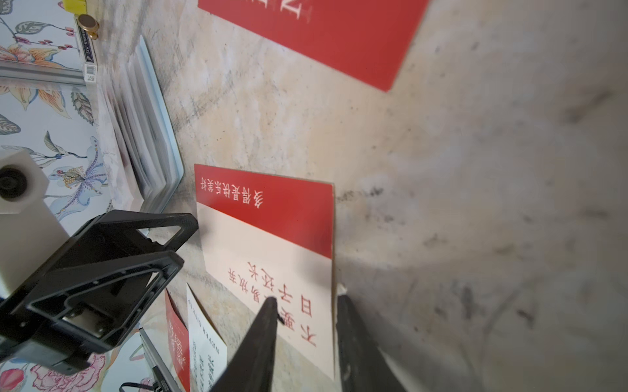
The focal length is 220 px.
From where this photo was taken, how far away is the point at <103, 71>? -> Approx. 41.6 cm
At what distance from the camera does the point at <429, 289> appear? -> Approx. 7.0 cm
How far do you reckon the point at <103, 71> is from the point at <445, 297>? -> Approx. 60.1 cm
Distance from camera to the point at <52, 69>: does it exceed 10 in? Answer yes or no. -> Yes
